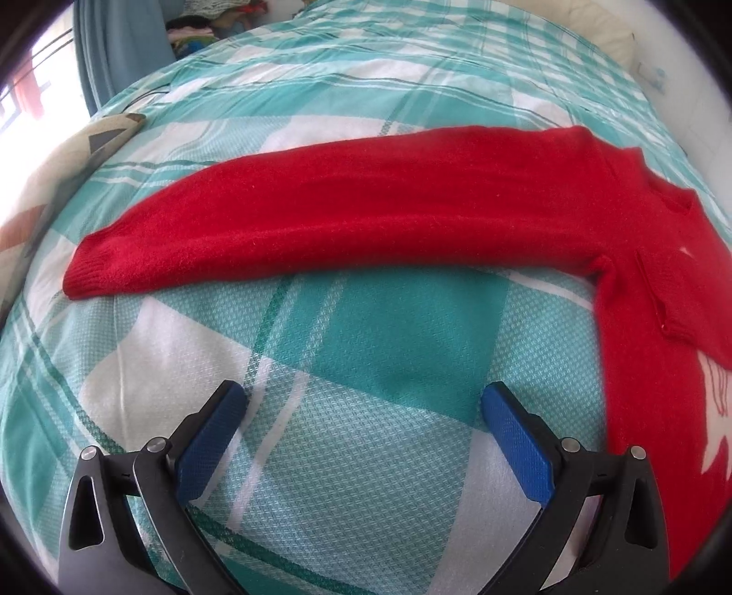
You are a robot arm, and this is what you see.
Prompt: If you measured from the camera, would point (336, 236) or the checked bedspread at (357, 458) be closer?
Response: the checked bedspread at (357, 458)

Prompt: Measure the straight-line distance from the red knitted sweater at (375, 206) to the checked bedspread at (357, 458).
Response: about 105 mm

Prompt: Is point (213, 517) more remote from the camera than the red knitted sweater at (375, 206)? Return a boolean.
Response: false

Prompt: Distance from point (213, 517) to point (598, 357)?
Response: about 171 mm

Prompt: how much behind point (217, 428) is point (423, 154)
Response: about 73 mm

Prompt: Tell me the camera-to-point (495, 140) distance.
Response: about 153 mm

